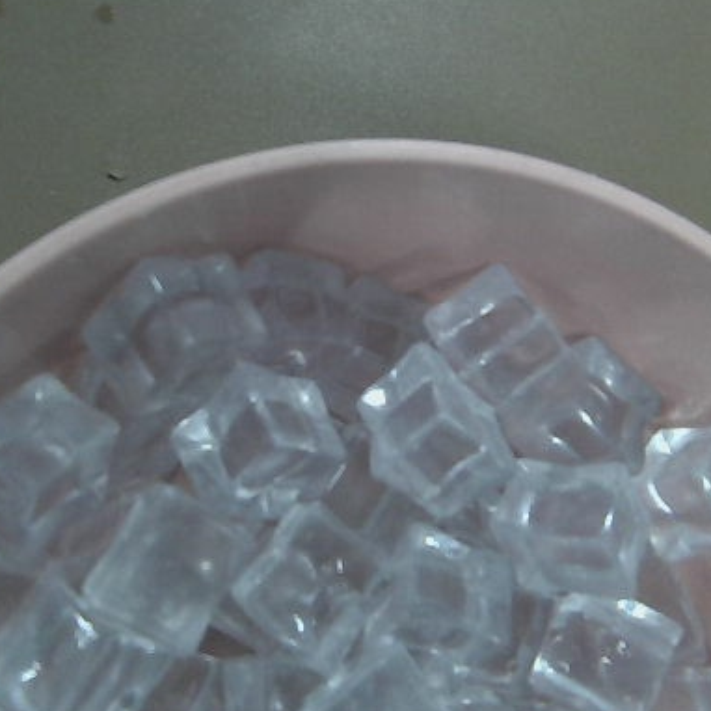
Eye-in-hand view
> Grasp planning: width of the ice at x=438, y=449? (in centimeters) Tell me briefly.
The estimated width of the ice at x=438, y=449 is 3.1 cm.
